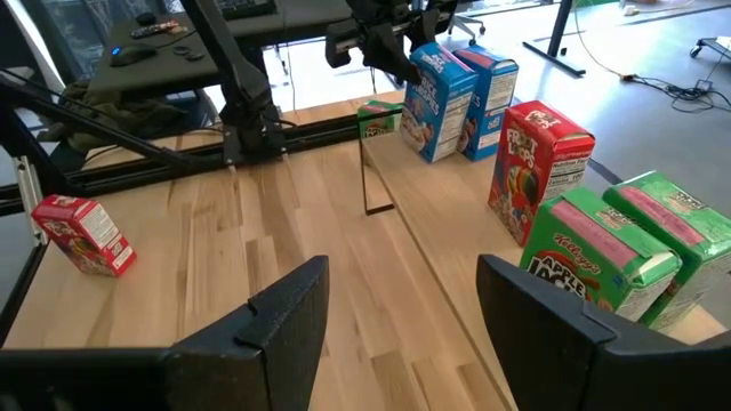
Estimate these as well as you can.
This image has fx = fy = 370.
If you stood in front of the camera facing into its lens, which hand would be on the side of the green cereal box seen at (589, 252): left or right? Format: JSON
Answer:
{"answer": "left"}
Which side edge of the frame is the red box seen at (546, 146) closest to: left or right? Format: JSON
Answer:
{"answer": "right"}
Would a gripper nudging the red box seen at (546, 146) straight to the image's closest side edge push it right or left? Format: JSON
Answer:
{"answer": "right"}
